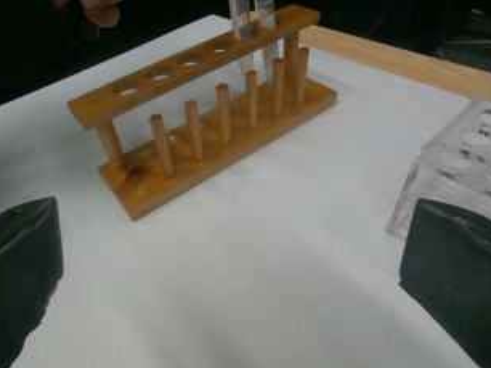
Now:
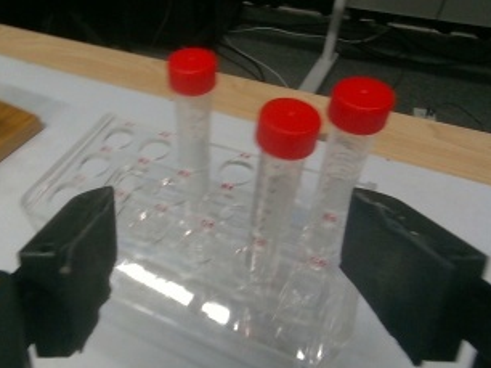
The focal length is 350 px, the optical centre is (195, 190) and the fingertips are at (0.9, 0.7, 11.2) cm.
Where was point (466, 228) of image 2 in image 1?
out of view
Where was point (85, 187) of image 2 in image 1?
[475, 153]
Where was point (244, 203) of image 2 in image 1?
out of view
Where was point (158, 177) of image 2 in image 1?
out of view
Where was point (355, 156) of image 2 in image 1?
out of view
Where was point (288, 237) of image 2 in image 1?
out of view
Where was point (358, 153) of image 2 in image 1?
out of view
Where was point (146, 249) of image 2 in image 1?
out of view
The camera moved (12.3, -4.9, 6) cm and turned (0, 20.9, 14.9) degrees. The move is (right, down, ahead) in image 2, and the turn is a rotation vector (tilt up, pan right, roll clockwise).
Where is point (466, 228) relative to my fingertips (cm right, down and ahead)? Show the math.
In image 1: out of view, so can't triangulate
Depth ≈ 23.1 cm
Right of the camera ≈ 18.1 cm
Down from the camera ≈ 2.6 cm
From the fingertips = (right, down, depth) - fingertips = (18.1, 2.6, 23.1) - (0.9, 0.7, 11.2) = (17.2, 1.9, 11.9) cm
Between the fingers? no
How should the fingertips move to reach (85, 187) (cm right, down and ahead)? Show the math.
In image 1: (475, 153)
Lens distortion: small
Corrected for the turn = (475, 153) rotated by (0, -20.9, -14.9) degrees = (294, 116)
Parallax in x = 294 - 85 = 209 px
Pixels from centre = 294 - 195 = 99 px
Depth = (focal length · move right - pixels from centre · move ahead) / parallax = (350 · 12.3 - 99 · 6) / 209 = (4305 - 594) / 209 = 3711 / 209 = 17.8 cm
Right of the camera = (x - centre x) · depth / focal length = (85 - 195) · 17.8 / 350 = -5.6 cm
Down from the camera = (y - centre y) · depth / focal length = (187 - 190) · 17.8 / 350 = -0.2 cm
From the fingertips = (right, down, depth) - fingertips = (-5.6, -0.2, 17.8) - (0.9, 0.7, 11.2) = (-6.5, -0.9, 6.6) cm
Between the fingers? no
